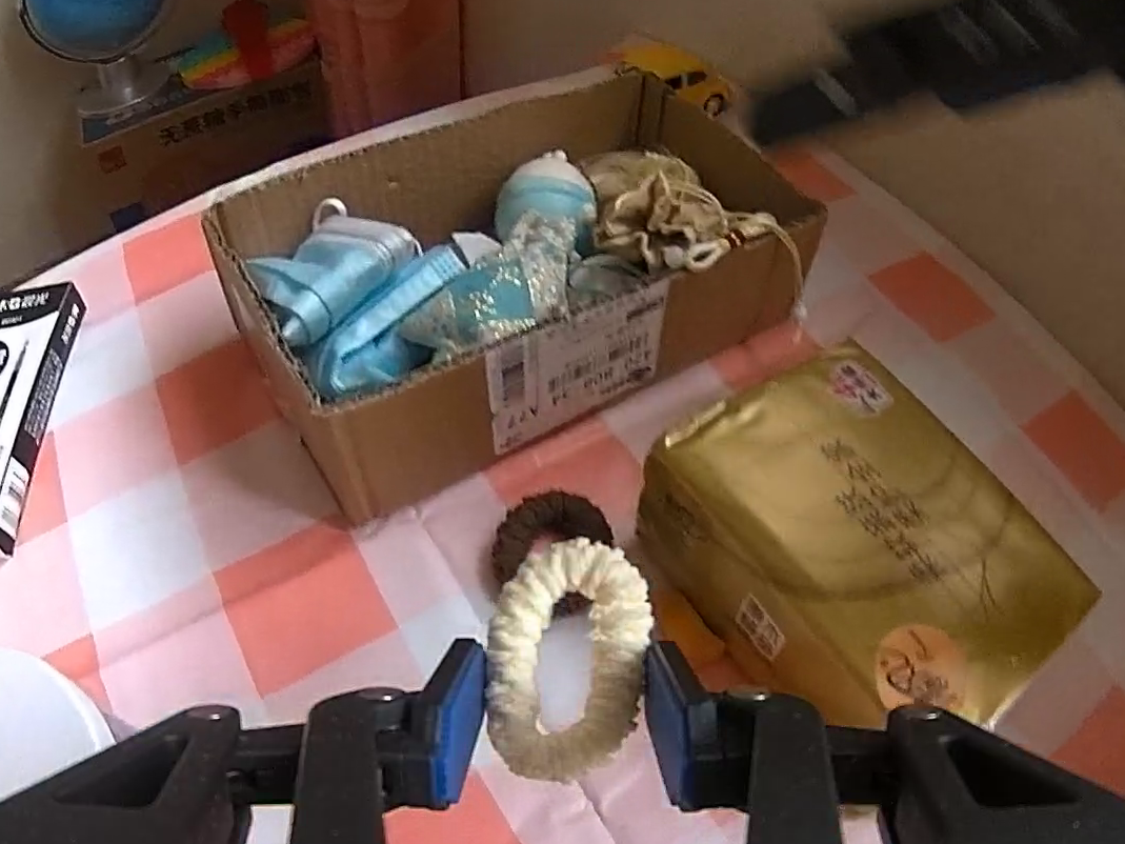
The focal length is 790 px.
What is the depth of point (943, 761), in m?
0.075
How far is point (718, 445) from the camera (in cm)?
23.7
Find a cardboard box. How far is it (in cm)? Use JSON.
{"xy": [432, 171], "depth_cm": 33.4}
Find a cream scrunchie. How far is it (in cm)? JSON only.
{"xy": [573, 565], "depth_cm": 15.0}
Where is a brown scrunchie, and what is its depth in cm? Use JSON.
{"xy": [537, 518], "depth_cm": 27.4}
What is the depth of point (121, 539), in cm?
27.8
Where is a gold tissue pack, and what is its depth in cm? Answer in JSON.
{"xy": [859, 561], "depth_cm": 21.3}
